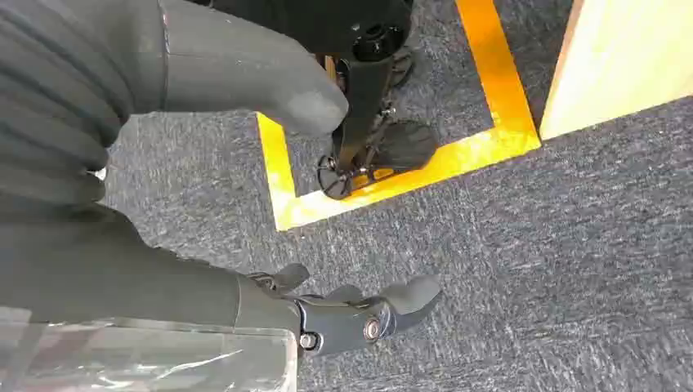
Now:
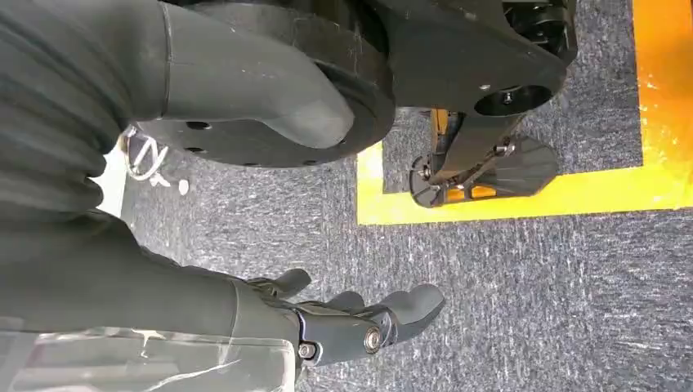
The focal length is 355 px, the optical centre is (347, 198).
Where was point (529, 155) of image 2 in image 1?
[413, 135]
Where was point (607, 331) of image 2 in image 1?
[502, 262]
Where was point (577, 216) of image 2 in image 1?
[459, 176]
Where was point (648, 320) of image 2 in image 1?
[526, 244]
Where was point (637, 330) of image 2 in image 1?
[521, 254]
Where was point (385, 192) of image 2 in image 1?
[298, 195]
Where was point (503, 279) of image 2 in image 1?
[416, 245]
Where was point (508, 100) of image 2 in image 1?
[377, 49]
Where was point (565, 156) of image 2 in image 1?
[440, 131]
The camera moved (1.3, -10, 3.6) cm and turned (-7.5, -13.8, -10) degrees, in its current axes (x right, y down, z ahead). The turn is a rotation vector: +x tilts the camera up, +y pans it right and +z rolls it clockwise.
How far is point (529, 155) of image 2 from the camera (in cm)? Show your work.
In image 1: (413, 135)
Lens distortion: small
Without the rotation = (413, 135) rotated by (7.5, 13.8, 10) degrees = (527, 100)
Disparity in y = 100 - 155 = -55 px
Pixels from centre = 100 - 198 = -98 px
Depth = (focal length * move down - pixels from centre * move ahead) / disparity = (355 * (-10) - (-98) * 3.6) / (-55) = (-3550 - (-352.8)) / (-55) = -3197.2 / (-55) = 58.1 cm
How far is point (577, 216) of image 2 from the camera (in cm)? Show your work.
In image 1: (459, 176)
Lens distortion: small
Without the rotation = (459, 176) rotated by (7.5, 13.8, 10) degrees = (572, 154)
Disparity in y = 154 - 216 = -62 px
Pixels from centre = 154 - 198 = -44 px
Depth = (focal length * move down - pixels from centre * move ahead) / disparity = (355 * (-10) - (-44) * 3.6) / (-62) = (-3550 - (-158.4)) / (-62) = -3391.6 / (-62) = 54.7 cm
